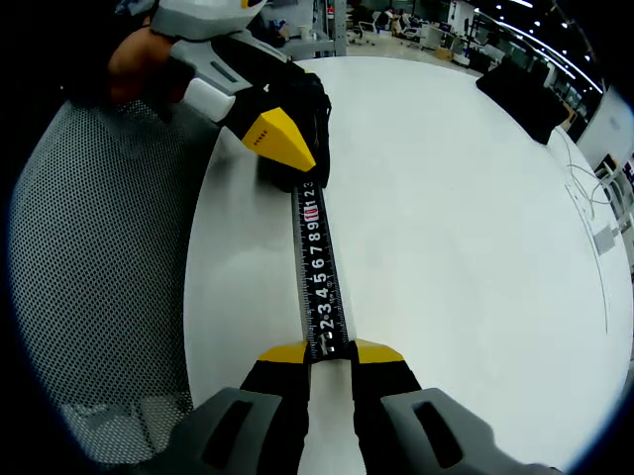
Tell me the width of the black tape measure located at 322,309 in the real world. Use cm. 2.4 cm
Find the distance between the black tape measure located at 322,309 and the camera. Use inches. 4.9 in
